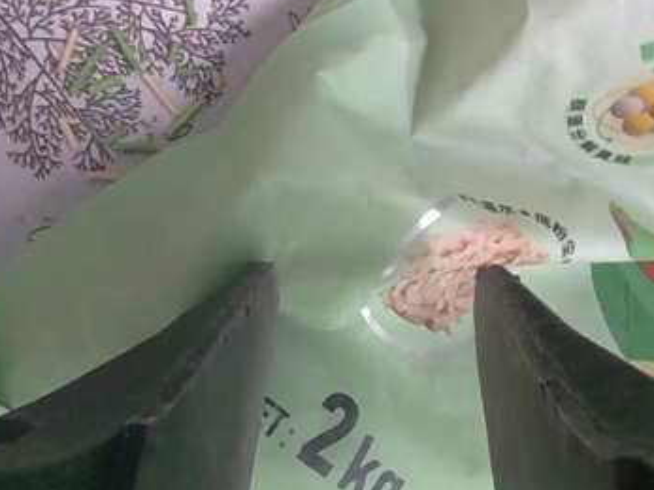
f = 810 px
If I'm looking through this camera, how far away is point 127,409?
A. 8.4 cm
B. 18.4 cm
A. 8.4 cm
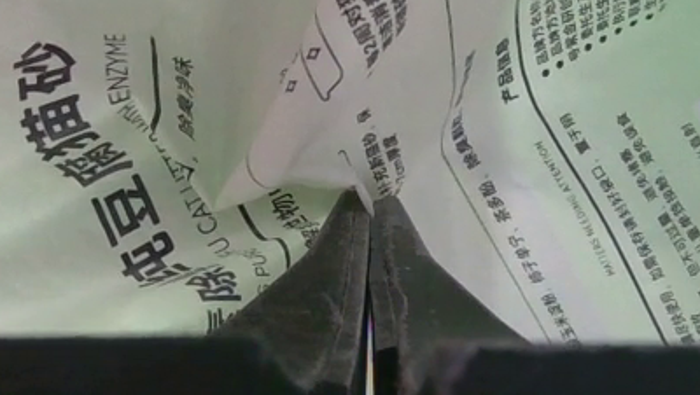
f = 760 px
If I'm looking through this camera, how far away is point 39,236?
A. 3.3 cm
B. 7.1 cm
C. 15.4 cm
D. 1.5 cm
C. 15.4 cm
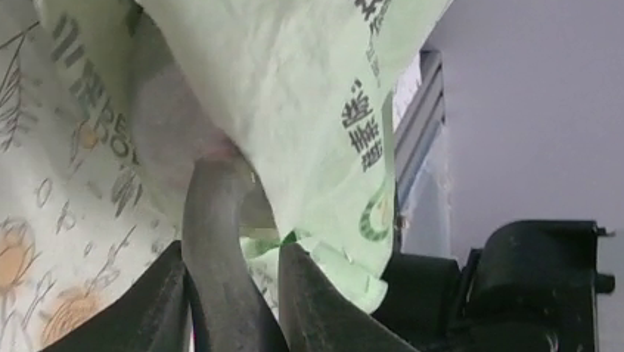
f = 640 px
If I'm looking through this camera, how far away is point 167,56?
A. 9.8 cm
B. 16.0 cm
B. 16.0 cm
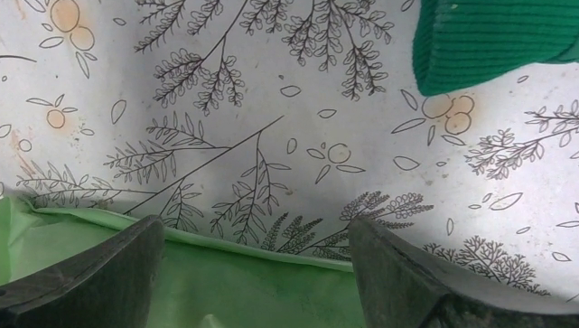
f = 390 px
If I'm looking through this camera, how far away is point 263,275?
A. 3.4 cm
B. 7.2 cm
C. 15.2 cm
C. 15.2 cm
